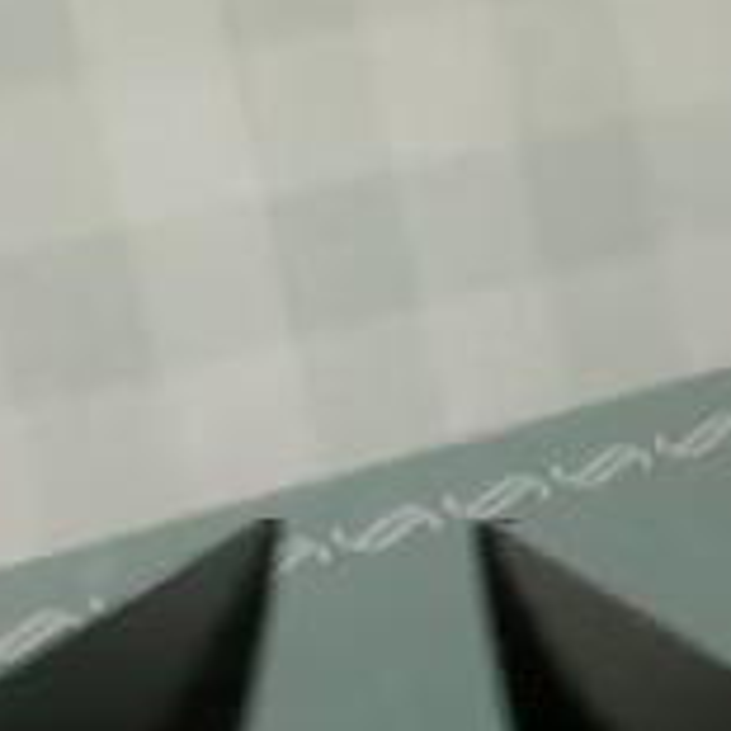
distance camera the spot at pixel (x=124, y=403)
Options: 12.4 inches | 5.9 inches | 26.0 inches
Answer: 12.4 inches
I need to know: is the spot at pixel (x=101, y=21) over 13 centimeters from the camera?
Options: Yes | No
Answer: Yes
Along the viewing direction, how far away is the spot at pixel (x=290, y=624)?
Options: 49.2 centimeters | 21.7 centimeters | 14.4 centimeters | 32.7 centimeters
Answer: 32.7 centimeters
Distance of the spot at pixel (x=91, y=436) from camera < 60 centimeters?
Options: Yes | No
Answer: Yes
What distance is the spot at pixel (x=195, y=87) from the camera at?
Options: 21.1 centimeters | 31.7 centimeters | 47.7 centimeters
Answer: 31.7 centimeters
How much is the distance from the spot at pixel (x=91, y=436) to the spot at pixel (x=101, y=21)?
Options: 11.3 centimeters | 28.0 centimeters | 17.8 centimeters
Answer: 11.3 centimeters
